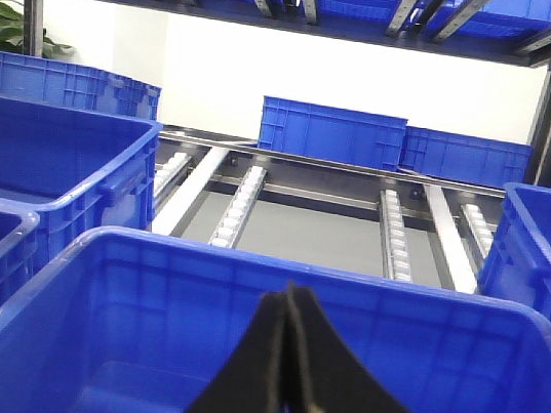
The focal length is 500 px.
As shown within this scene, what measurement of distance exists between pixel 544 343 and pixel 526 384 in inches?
1.73

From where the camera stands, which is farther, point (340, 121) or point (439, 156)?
point (439, 156)

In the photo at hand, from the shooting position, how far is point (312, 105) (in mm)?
1518

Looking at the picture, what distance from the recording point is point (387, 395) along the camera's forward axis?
0.075 meters

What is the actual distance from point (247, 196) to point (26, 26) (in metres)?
1.563

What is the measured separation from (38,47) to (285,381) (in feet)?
7.602

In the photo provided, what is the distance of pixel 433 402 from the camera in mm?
516

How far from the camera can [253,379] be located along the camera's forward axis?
0.256ft

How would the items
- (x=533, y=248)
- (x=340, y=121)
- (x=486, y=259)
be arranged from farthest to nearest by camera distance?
(x=340, y=121) → (x=486, y=259) → (x=533, y=248)

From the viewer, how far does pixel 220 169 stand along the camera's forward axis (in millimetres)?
1105

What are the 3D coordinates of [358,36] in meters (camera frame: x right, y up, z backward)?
(0.340, 0.698, -2.054)

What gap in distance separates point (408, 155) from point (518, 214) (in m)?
1.224

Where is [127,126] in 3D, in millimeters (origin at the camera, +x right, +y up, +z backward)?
(-233, 126, -796)

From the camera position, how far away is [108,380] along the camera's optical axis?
20.86 inches

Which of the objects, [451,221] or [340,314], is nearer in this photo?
[340,314]

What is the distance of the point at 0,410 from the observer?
0.371 m

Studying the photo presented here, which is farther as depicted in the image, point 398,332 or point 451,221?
point 451,221

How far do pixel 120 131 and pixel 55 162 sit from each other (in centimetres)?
13.3

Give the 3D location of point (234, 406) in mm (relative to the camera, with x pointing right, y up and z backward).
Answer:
(-6, -28, -72)

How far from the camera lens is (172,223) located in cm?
83.3

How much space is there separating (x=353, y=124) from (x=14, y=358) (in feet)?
4.157

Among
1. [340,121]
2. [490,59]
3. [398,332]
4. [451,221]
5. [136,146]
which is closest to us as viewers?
[398,332]

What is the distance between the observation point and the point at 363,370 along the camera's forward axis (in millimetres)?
82
